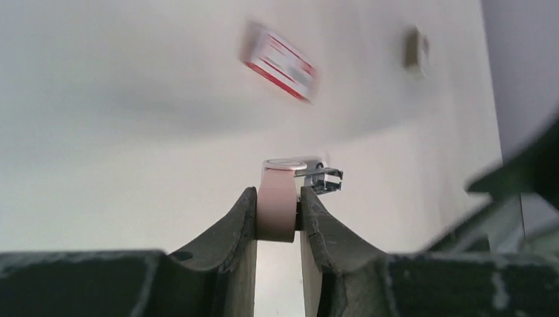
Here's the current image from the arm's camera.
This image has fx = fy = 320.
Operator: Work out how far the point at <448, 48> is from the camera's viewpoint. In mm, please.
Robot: 534 mm
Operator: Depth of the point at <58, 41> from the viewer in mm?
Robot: 209 mm
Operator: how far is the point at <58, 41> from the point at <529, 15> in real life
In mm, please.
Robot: 780 mm
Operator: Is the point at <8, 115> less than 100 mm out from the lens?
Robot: nope
